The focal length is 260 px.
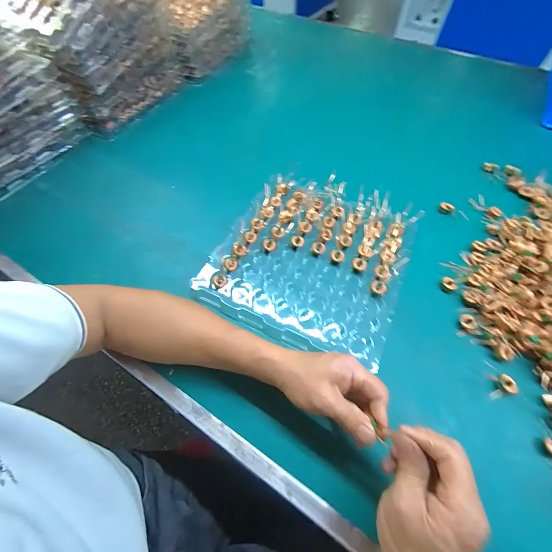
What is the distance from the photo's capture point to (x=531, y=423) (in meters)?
0.321

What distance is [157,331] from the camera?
1.019 ft

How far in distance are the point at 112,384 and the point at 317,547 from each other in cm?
89.2

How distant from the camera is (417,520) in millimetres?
200

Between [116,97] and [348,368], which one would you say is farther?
[116,97]

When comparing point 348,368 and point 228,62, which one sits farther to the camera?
point 228,62

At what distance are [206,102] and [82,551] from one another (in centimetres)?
88.2

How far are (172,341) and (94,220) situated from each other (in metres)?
0.482

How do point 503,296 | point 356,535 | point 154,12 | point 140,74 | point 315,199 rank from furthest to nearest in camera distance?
point 140,74
point 154,12
point 315,199
point 503,296
point 356,535

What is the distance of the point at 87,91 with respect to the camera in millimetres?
562

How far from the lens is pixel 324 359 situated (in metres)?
0.290

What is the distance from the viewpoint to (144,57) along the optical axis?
0.614 metres

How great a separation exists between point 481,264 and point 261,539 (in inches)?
19.98

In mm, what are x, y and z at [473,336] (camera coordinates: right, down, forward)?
(276, 85, 370)

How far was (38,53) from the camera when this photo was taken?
1.590 feet

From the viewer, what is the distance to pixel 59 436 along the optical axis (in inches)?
9.61

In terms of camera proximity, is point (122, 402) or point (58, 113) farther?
point (122, 402)

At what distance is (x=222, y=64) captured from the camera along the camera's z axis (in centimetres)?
78.0

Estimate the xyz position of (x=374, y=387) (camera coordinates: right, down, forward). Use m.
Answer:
(0.101, 0.114, 0.272)

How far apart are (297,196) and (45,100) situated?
0.521 metres

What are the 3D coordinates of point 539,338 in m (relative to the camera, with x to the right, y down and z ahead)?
(0.340, 0.080, 0.342)

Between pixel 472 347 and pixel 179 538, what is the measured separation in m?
0.457

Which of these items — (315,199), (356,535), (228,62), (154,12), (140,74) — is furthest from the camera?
(228,62)
